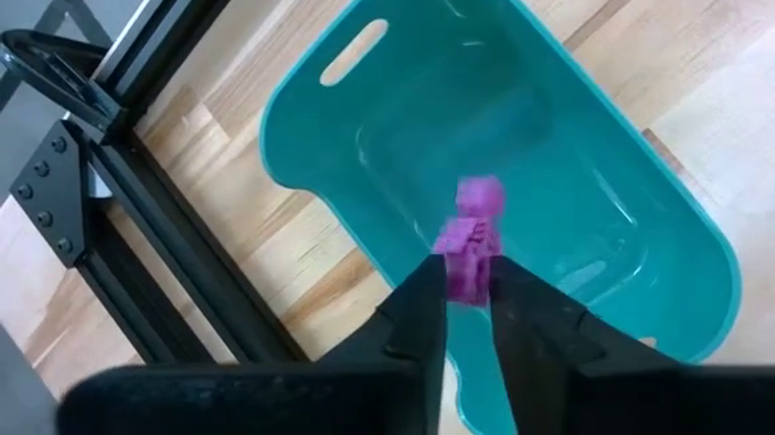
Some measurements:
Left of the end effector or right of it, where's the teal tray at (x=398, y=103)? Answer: It's left for the teal tray at (x=398, y=103).
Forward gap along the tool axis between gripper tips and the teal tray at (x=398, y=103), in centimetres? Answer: About 10.4 centimetres.
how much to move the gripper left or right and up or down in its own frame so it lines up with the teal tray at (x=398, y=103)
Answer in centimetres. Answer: Move the gripper 2.5 centimetres left and 2.9 centimetres up.
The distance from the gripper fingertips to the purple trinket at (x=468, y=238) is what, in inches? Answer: Approximately 0.4 inches.
